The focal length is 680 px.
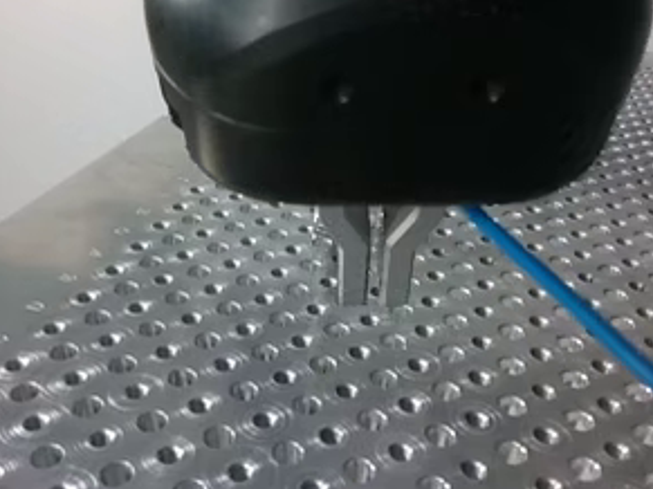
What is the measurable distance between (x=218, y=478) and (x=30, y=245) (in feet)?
0.479

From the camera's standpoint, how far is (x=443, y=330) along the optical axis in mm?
243

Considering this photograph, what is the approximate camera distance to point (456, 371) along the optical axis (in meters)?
0.224

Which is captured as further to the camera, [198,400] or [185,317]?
[185,317]

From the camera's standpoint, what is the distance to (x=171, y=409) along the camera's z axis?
199 millimetres

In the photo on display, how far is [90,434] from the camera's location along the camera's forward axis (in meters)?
0.188

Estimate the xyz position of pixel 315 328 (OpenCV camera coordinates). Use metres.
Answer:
(-0.004, 0.030, 0.239)

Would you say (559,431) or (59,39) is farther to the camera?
(59,39)

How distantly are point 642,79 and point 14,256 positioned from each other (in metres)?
0.517

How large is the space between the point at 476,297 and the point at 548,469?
8.6 centimetres

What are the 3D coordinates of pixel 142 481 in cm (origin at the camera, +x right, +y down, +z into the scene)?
(-4.7, 6.1, 17.5)

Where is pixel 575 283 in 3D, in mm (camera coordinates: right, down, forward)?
(102, 16, 279)

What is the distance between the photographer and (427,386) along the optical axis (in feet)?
0.708

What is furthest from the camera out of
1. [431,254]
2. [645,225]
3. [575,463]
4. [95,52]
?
[95,52]

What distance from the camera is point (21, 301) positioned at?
0.241 metres

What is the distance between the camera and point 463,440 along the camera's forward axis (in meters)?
0.196

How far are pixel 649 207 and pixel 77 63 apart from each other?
123.3cm

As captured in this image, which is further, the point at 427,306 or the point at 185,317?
the point at 427,306

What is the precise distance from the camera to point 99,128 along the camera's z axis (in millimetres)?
1402

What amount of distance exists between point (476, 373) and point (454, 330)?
0.87 inches

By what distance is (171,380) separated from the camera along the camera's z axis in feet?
0.694

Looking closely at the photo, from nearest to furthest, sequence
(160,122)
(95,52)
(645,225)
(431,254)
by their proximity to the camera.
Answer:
(431,254)
(645,225)
(160,122)
(95,52)

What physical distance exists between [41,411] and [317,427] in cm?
7.9
